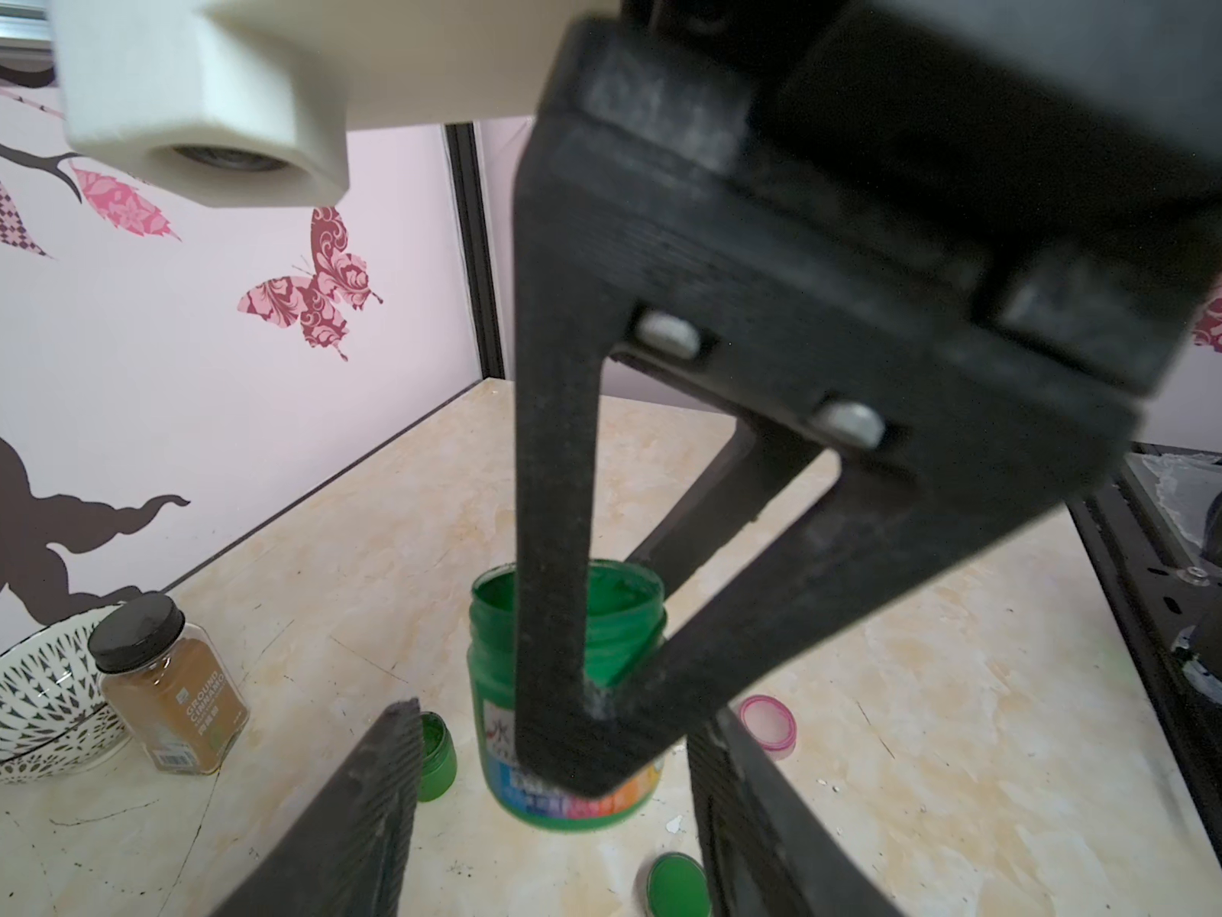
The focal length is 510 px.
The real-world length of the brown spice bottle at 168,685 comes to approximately 109 mm.
